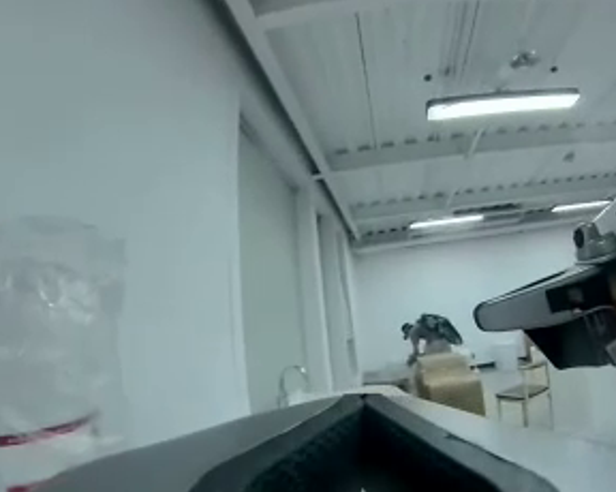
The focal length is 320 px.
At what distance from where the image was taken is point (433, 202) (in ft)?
13.035

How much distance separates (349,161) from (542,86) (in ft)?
6.401

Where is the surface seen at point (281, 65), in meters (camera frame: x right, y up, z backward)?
(-0.209, 1.227, -2.035)

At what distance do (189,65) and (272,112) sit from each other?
42.60 inches

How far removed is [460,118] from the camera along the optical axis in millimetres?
2663

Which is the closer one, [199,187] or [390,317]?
[199,187]

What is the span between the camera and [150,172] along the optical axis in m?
0.950

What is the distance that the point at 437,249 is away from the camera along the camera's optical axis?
4.275 m

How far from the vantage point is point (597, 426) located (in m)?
1.921

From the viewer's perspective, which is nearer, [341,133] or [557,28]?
[557,28]

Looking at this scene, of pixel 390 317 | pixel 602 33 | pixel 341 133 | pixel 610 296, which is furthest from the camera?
pixel 390 317

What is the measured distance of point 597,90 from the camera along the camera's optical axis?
206.3 centimetres

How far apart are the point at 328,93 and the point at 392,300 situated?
2.964 metres

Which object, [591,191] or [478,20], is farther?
[591,191]

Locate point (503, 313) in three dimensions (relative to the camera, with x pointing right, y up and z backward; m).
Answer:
(0.144, -0.052, -0.210)

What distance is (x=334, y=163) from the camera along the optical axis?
324.3 cm

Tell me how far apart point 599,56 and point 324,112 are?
233.5cm

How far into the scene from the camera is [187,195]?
114.1 cm

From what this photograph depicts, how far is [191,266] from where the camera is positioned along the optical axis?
3.651 ft

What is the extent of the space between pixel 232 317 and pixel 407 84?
6.822ft

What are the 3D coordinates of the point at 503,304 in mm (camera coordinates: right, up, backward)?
(143, -45, -210)

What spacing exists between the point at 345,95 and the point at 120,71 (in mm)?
1885

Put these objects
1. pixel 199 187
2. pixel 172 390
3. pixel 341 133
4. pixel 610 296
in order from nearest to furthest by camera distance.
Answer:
pixel 610 296 → pixel 172 390 → pixel 199 187 → pixel 341 133
